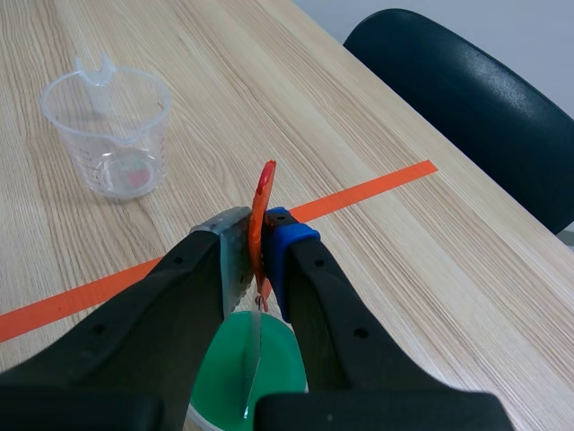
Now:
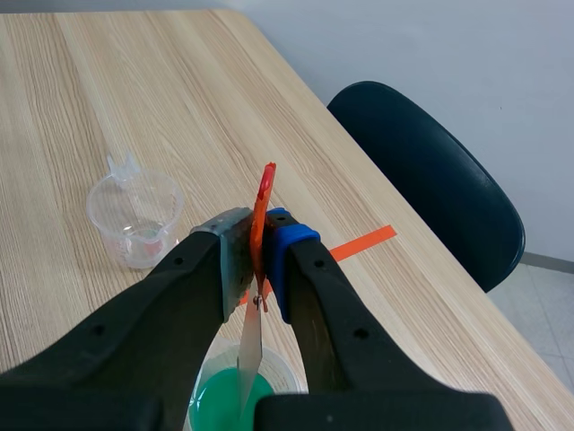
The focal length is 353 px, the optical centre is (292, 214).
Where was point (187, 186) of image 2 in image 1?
[182, 115]
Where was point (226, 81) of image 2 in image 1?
[227, 17]
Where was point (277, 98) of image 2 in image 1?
[286, 34]
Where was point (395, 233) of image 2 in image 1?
[435, 169]
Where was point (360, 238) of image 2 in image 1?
[394, 173]
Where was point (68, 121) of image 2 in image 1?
[40, 49]
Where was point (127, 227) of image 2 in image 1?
[106, 154]
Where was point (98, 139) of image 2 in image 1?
[75, 67]
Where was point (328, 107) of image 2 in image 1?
[345, 44]
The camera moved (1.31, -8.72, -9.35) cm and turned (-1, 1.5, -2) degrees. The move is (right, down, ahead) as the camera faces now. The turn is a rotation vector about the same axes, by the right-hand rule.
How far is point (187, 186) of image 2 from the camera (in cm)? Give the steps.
Same point in image 1: (182, 115)
Lens distortion: small
Corrected for the turn = (182, 115) rotated by (1, -1.5, 2) degrees = (175, 103)
Disparity in y = 103 - 186 = -83 px
Pixels from centre = 103 - 214 = -111 px
Depth = (focal length * move down - pixels from centre * move ahead) / disparity = (353 * (-8.72) - (-111) * (-9.35)) / (-83) = (-3078.16 - 1037.85) / (-83) = -4116.01 / (-83) = 49.6 cm
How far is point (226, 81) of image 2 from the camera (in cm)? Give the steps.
Same point in image 1: (227, 17)
Lens distortion: small
Corrected for the turn = (227, 17) rotated by (1, -1.5, 2) degrees = (224, 5)
Disparity in y = 5 - 81 = -76 px
Pixels from centre = 5 - 214 = -209 px
Depth = (focal length * move down - pixels from centre * move ahead) / disparity = (353 * (-8.72) - (-209) * (-9.35)) / (-76) = (-3078.16 - 1954.15) / (-76) = -5032.31 / (-76) = 66.2 cm
